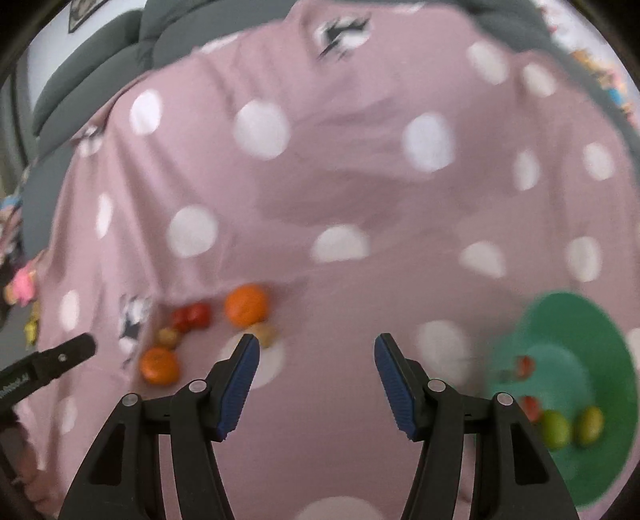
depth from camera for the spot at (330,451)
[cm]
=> ~15.9 centimeters
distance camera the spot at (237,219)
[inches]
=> ~12.0 inches
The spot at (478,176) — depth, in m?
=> ~0.263 meters
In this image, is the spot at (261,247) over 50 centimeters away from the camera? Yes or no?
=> No
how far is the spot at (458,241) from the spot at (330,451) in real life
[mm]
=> ~299 millimeters
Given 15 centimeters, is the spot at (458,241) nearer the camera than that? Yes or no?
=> No
